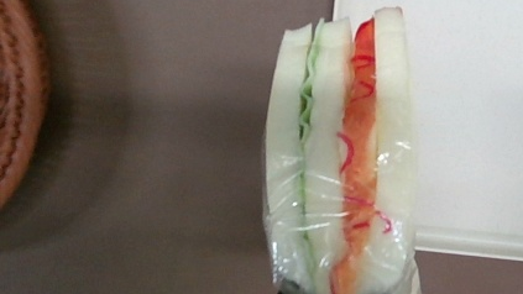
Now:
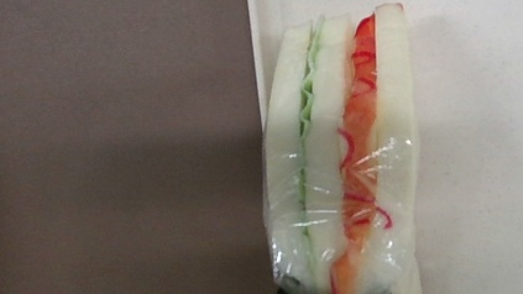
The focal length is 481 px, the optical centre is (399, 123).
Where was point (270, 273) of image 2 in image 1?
hidden
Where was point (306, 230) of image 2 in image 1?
moved
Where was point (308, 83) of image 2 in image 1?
moved
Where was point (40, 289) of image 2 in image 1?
[164, 153]
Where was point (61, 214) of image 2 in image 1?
[188, 109]
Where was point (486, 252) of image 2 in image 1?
[438, 174]
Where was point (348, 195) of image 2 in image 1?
moved
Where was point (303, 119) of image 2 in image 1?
moved
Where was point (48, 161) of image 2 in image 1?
[188, 76]
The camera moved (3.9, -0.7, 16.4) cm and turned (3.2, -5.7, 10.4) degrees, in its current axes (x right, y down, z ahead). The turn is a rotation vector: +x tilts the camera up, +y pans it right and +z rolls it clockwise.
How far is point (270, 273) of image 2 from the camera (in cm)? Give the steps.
Same point in image 1: hidden, so can't triangulate
Depth by eye ≈ 23.5 cm
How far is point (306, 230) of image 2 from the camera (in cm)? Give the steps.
Same point in image 1: it moved, so can't triangulate
Depth by eye ≈ 12.8 cm
